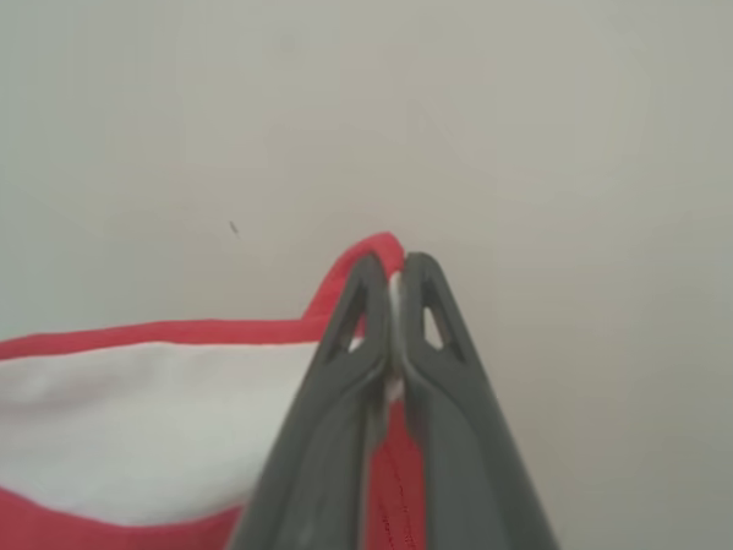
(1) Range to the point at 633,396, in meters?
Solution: Around 0.336 m.
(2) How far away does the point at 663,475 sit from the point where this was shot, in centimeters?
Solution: Around 34.8 cm.
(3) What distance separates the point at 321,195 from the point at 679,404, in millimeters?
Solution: Around 243 mm.
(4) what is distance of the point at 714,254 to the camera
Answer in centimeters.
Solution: Around 28.3 cm.
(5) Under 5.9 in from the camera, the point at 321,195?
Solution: No.
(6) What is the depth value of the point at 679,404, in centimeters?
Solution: Around 32.4 cm.
